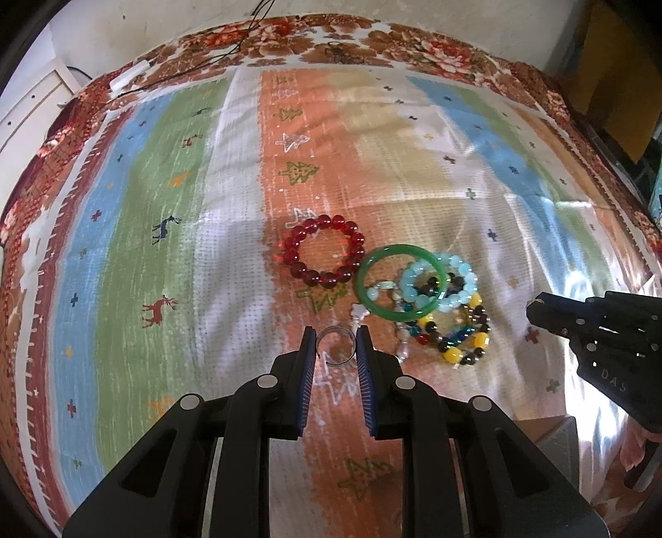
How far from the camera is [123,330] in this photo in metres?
0.159

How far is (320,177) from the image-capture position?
0.254m

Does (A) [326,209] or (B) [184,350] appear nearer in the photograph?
(B) [184,350]

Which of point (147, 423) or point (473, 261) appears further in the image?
point (473, 261)

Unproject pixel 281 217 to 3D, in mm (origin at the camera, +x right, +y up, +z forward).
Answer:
(-50, 52, 227)

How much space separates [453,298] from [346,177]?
0.162 m

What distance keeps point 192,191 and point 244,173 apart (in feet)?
0.201

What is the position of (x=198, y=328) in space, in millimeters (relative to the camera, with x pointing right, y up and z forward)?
(-104, -42, 171)

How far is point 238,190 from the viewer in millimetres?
237

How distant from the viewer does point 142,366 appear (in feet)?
0.491

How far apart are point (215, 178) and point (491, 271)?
30.5 cm

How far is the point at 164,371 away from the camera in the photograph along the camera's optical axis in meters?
0.151

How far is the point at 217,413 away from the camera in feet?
0.211

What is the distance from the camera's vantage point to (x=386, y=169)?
266 millimetres

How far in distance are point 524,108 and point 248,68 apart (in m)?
0.814

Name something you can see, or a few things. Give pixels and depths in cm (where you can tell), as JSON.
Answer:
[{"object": "thin silver ring", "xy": [336, 347]}, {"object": "light blue bead bracelet", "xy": [455, 286]}, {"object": "red bead bracelet", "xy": [324, 257]}, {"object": "green bangle", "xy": [400, 286]}, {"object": "striped cloth", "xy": [166, 232], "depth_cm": 20.4}, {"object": "multicolour bead bracelet", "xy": [459, 335]}]

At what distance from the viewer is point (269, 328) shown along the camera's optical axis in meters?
0.179

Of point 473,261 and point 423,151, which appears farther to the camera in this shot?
point 423,151
